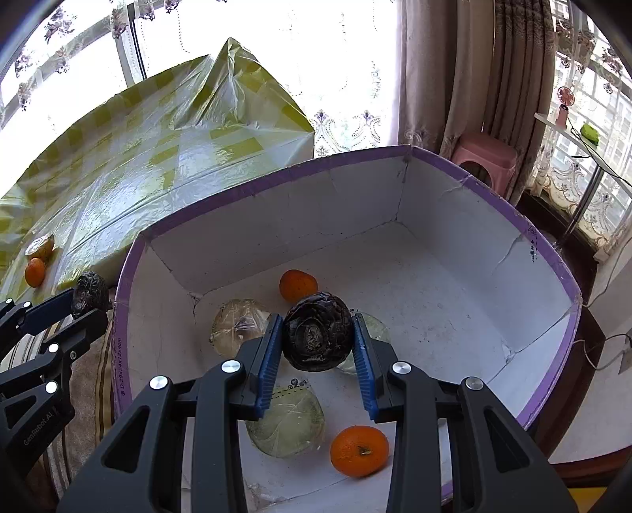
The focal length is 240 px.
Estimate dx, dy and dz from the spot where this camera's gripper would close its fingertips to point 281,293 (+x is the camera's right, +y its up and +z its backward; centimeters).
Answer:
(-3.7, 0.5, -11.2)

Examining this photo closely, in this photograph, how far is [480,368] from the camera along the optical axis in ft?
0.607

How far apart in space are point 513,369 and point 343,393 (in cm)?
17.6

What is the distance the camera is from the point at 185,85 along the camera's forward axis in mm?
430

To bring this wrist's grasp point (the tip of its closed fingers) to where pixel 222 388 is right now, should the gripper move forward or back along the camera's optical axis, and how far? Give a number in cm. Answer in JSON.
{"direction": "back", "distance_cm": 6.6}

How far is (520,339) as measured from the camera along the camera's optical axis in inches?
6.81

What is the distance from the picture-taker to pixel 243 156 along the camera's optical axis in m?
0.251

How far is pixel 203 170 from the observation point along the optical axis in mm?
243

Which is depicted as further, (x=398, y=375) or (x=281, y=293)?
(x=281, y=293)

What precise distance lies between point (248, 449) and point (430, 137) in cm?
113.1

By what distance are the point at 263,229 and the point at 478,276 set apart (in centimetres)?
23.5

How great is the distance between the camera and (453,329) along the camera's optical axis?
0.710 feet

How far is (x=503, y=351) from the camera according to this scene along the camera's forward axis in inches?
7.42

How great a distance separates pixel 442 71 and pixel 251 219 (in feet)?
3.062

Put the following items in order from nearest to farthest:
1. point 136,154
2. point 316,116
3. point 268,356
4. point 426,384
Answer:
point 426,384, point 268,356, point 136,154, point 316,116

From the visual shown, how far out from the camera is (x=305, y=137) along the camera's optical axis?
254 mm

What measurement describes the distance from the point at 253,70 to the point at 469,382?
0.408 meters

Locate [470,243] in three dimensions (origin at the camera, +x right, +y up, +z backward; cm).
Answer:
(16.2, 2.0, -22.1)

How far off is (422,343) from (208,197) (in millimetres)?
241

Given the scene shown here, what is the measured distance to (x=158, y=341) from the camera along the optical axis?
159 mm

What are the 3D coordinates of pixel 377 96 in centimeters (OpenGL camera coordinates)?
(25.3, 69.8, -83.0)

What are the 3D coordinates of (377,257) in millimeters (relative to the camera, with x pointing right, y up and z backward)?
(70, 6, -284)

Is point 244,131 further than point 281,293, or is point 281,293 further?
point 244,131

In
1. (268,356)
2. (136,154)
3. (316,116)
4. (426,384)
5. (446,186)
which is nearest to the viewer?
(426,384)

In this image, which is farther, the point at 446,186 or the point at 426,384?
the point at 446,186

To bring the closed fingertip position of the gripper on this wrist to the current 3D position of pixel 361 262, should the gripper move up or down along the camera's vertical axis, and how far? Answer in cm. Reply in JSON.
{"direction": "up", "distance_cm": 3.6}

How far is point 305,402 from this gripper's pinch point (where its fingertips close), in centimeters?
7.8
